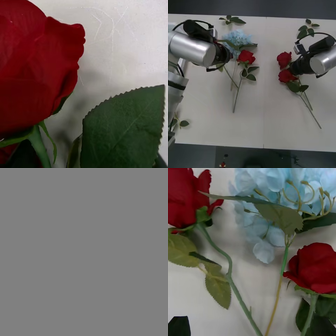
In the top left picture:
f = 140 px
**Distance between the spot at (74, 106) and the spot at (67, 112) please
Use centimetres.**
0.8 centimetres

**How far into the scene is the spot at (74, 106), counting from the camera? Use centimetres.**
11.4 centimetres

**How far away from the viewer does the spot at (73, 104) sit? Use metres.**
0.114 metres

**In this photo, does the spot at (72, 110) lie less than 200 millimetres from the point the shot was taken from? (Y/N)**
Y

